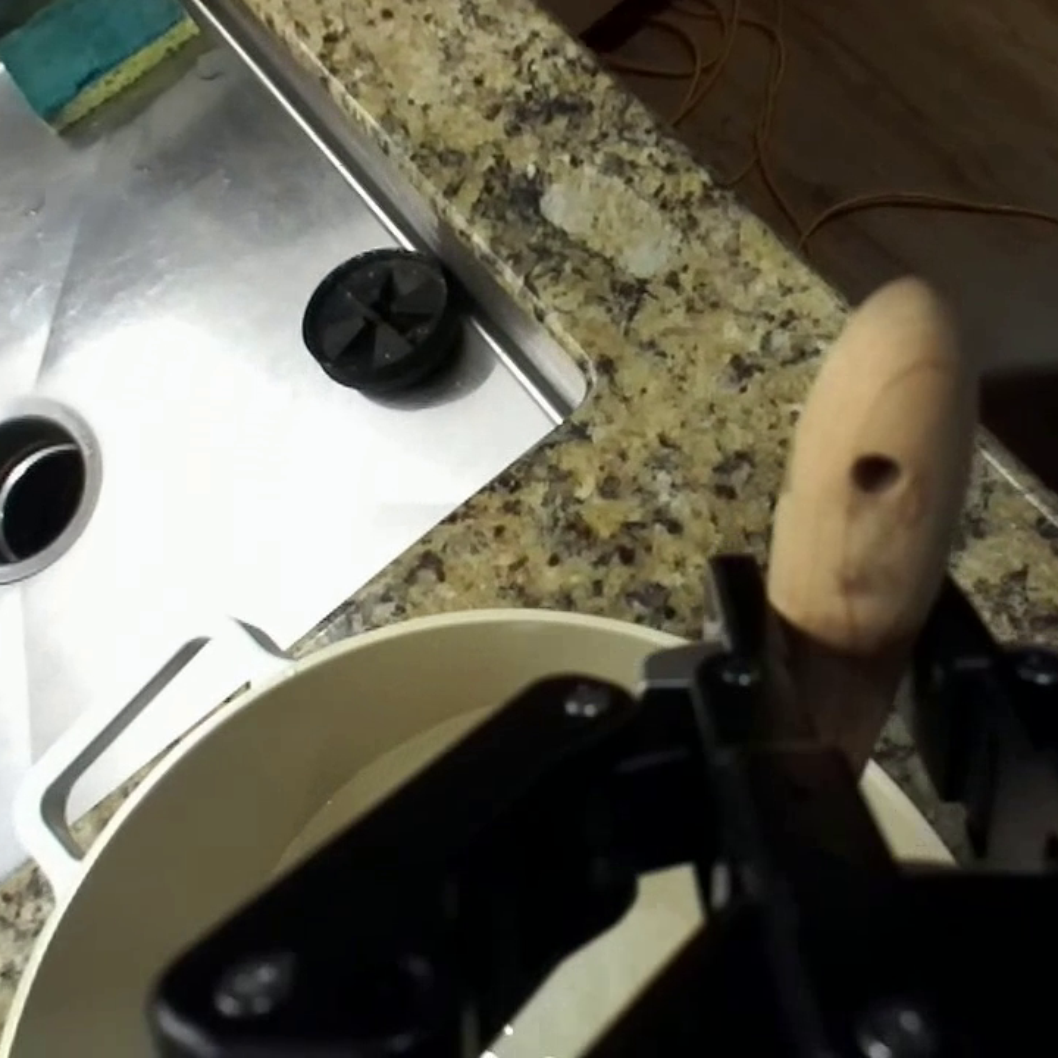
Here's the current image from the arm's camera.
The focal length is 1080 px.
[request] To push the sink seen at (177, 369) off the nearer of the photo's left and right edges, which side of it do I poke, right or left?
[reply] Right
[request] If this photo were printed as a transparency, would the sink seen at (177, 369) appear on the right or left when viewed face-up?
[reply] Left
